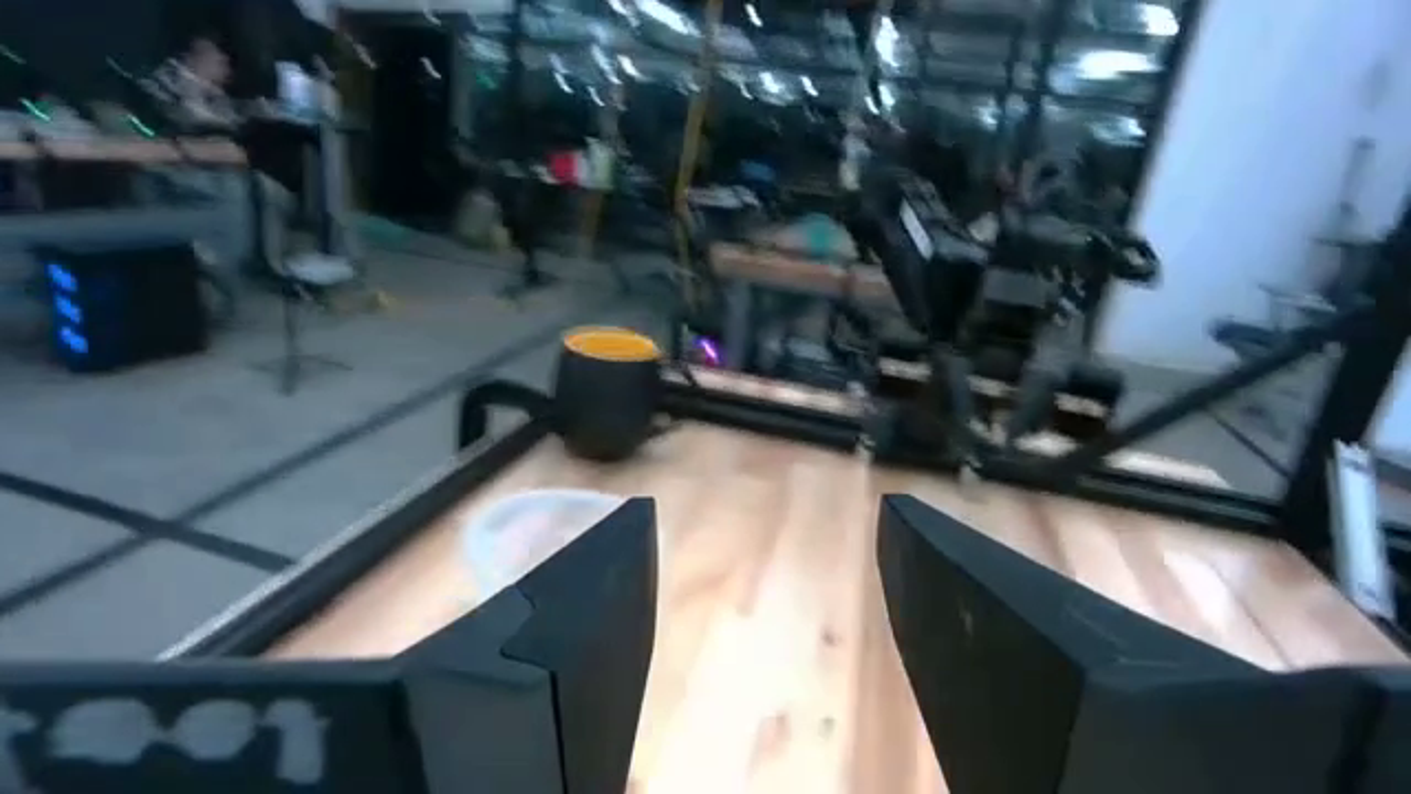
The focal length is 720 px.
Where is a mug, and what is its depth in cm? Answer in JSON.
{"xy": [609, 356], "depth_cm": 66.2}
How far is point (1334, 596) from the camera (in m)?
0.616
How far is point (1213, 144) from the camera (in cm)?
409.7
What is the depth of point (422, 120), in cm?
541.5
